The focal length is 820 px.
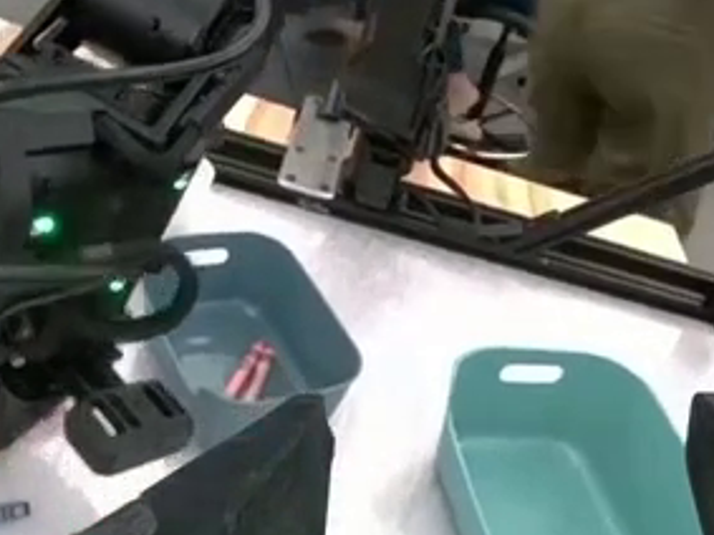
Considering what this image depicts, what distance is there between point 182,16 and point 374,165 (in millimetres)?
400

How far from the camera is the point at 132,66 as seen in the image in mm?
363

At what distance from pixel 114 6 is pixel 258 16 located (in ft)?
0.193

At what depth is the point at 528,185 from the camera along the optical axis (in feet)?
3.012

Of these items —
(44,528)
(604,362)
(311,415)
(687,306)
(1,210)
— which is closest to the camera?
(311,415)

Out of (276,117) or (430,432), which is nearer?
(430,432)

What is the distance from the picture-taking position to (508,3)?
2.229m

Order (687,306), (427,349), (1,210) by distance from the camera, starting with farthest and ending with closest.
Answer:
(687,306) > (427,349) > (1,210)

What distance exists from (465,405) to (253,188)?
0.317m

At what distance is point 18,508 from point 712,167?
1.959 feet

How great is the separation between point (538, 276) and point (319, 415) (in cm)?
70.1

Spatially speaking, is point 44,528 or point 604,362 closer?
point 44,528

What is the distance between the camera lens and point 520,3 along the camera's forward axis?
2234mm

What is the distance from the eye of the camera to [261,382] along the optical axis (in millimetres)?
553

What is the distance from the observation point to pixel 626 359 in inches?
27.77

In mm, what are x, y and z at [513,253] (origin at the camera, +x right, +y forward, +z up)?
(150, 772, 13)

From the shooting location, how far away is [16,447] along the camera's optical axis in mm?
467

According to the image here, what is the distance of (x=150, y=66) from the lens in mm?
335

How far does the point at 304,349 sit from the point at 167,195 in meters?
0.203

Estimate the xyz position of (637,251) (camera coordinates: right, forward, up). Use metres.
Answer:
(0.295, 0.836, 0.017)

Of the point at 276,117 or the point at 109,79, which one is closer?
the point at 109,79

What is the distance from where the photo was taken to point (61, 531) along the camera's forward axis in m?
0.435

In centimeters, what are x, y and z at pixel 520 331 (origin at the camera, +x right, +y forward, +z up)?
(14.2, 69.5, -5.6)
